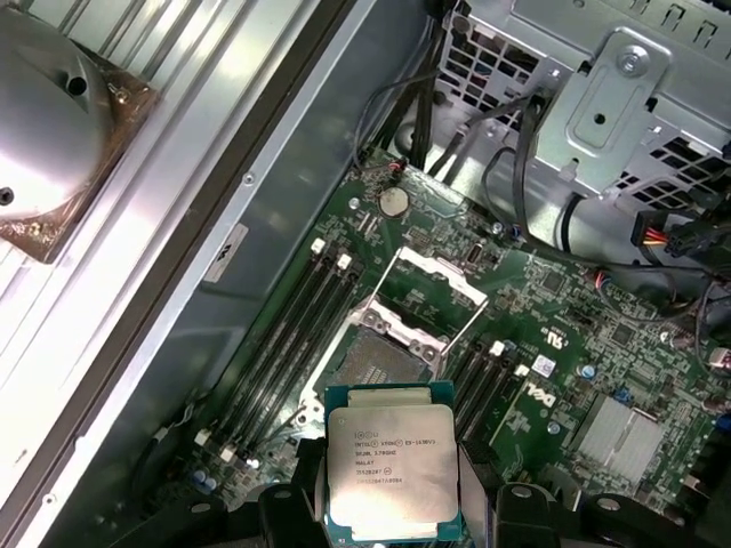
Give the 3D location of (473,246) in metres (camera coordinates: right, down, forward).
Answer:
(0.073, -0.023, 0.305)

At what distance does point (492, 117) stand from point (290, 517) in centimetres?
29.9

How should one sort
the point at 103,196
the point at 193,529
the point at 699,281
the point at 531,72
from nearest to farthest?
the point at 193,529 → the point at 531,72 → the point at 699,281 → the point at 103,196

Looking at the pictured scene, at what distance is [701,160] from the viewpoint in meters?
0.247

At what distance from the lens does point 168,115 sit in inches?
13.81

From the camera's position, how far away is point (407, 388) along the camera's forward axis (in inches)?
6.27

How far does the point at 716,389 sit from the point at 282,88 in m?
0.333

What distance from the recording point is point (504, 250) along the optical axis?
0.314m

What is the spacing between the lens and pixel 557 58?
240mm

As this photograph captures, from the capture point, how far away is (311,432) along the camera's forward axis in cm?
30.7

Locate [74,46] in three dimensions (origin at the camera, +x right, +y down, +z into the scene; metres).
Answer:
(-0.218, -0.175, 0.335)

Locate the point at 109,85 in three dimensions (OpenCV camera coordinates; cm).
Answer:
(-19.8, -15.0, 34.4)

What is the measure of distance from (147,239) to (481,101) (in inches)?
10.51

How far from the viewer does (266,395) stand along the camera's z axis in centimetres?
30.9

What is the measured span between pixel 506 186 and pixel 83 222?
12.74 inches

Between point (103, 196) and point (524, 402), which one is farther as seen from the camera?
point (103, 196)

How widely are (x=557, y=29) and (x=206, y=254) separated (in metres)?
0.218

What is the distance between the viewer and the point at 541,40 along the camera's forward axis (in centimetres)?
24.2

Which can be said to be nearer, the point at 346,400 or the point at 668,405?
the point at 346,400

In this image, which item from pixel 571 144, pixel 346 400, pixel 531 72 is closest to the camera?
pixel 346 400

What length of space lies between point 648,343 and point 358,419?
0.825ft

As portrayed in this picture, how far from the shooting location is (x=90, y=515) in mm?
230

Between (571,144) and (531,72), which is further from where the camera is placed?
(531,72)
